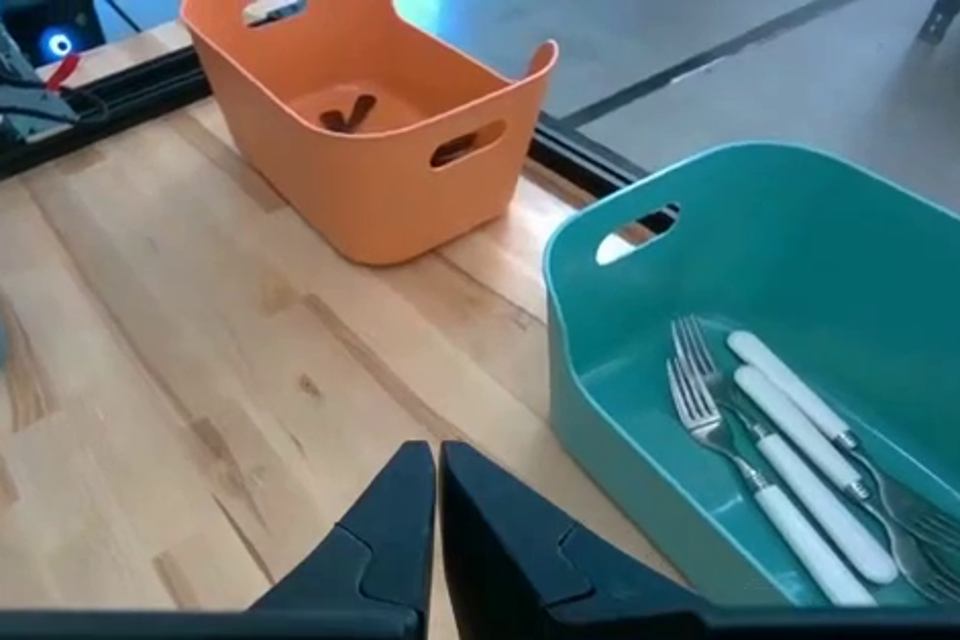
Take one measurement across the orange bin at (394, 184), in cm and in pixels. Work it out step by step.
Actual size ≈ 23.7 cm
Opposite edges: (215, 90), (519, 168)
Apparent size = √((519 − 215)² + (168 − 90)²) = 314 px
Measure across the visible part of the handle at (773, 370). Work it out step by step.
Actual size ≈ 8.2 cm
Opposite edges: (733, 332), (840, 435)
Apparent size = √((840 − 733)² + (435 − 332)²) = 149 px
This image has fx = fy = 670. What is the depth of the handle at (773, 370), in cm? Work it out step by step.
Distance from the camera = focal length × actual size / apparent size = 670 × 8.2 / 149 = 36.9 cm
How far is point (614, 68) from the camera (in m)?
2.347
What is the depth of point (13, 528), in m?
0.363
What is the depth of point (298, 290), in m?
0.470
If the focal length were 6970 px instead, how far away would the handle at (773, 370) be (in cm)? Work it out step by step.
Distance from the camera = focal length × actual size / apparent size = 6970 × 8.2 / 149 = 383.6 cm
